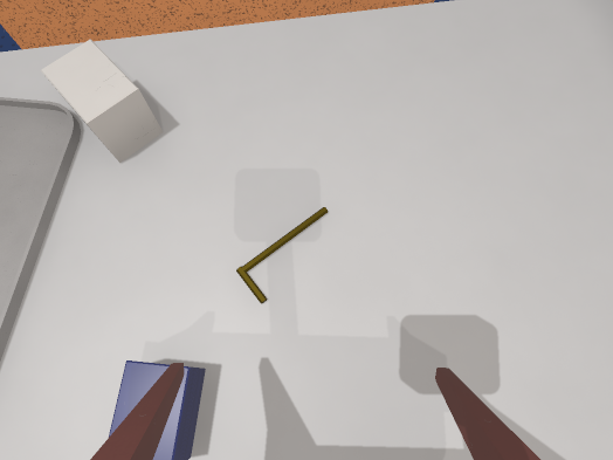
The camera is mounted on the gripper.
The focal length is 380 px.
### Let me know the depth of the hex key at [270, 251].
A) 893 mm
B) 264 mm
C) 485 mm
B

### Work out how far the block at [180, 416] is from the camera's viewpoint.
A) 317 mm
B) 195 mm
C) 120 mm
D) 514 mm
B

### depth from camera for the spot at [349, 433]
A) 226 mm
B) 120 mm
A

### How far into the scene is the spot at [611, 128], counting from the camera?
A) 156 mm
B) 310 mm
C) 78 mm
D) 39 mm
B

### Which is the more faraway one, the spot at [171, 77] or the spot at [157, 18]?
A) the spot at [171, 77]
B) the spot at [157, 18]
B

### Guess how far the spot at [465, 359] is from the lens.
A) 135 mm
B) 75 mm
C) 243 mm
C

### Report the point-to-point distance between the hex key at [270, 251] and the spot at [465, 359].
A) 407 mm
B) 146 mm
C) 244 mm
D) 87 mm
B

